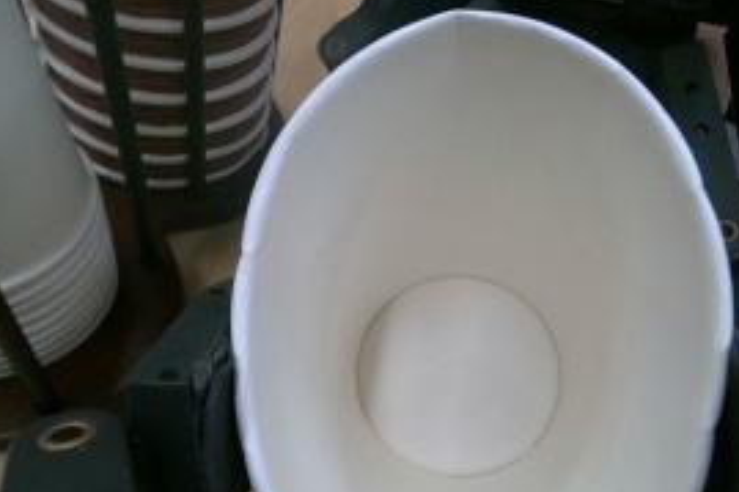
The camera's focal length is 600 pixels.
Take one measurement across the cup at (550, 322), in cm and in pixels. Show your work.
Real size ≈ 6.7 cm
Edges: (232, 322), (729, 322)
Size in the image = 729 - 232 = 497 px
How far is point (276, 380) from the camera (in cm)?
8.7
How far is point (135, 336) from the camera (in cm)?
20.9
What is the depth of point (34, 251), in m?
0.162
